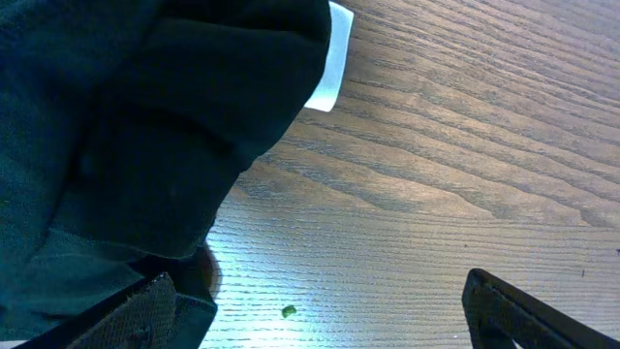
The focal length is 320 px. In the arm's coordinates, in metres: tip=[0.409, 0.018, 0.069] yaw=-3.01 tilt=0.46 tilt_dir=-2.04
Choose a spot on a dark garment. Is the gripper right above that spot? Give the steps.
Dark garment: pixel (145, 126)
Where the gripper would land: (270, 225)
Offset right in the image ≈ -0.054 m
Offset up in the image ≈ 0.050 m
Image right, in the arm's axes = (cos(yaw), sin(yaw)) = (cos(-3.01), sin(-3.01)) = (-0.991, -0.131)
Image up, in the arm's axes = (-sin(yaw), cos(yaw)) = (0.131, -0.991)
Move = offset right × image right + offset up × image up = -0.054 × (-0.991, -0.131) + 0.050 × (0.131, -0.991) = (0.060, -0.042) m
Target = tip + move = (0.409, 0.018) + (0.060, -0.042) = (0.469, -0.024) m
Distance to move = √(0.060² + (-0.042)²) = 0.073 m
Lined up (within 0.02 m)? 0.073 ≥ 0.02, so no
